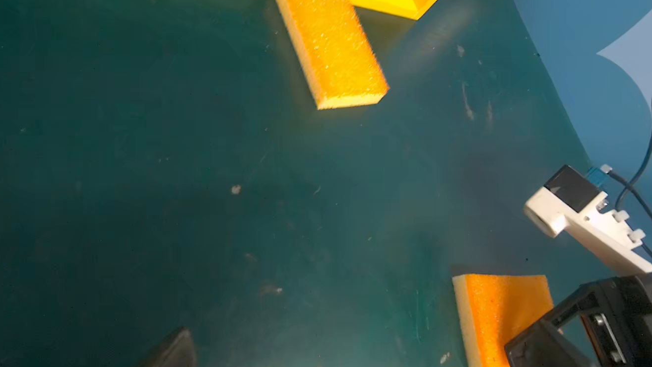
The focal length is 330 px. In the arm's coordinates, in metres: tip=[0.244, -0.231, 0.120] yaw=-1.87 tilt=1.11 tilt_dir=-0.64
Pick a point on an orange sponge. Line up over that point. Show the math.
Orange sponge: at (334, 50)
Where the gripper would land: (235, 351)
Offset right in the image ~ 0.036 m
Offset up in the image ~ 0.203 m
Image right, in the arm's axes = (cos(yaw), sin(yaw)) = (cos(-1.87), sin(-1.87)) = (-0.295, -0.956)
Image up, in the arm's axes = (-sin(yaw), cos(yaw)) = (0.956, -0.295)
Move = offset right * image right + offset up * image up = 0.036 * (-0.295, -0.956) + 0.203 * (0.956, -0.295) = (0.183, -0.094) m
Goal = tip + move = (0.244, -0.231) + (0.183, -0.094) = (0.427, -0.325) m
Distance to move = sqrt(0.183**2 + (-0.094)**2) = 0.206 m
Lined up before moving (within 0.02 m)? 0.206 >= 0.02, so no
